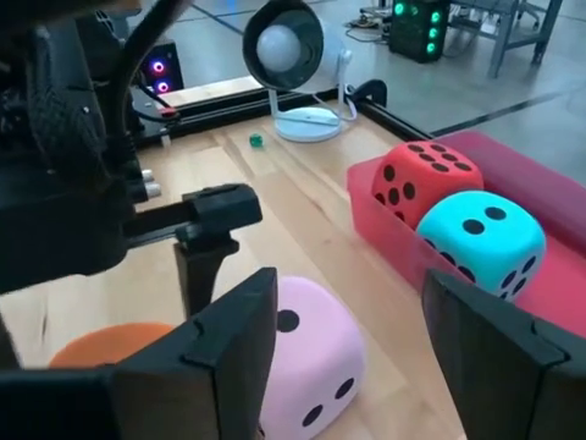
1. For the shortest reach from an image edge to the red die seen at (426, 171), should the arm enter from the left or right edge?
Right
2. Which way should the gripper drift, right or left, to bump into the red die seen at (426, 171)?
Right
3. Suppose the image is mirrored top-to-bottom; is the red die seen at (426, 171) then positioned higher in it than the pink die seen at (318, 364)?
No
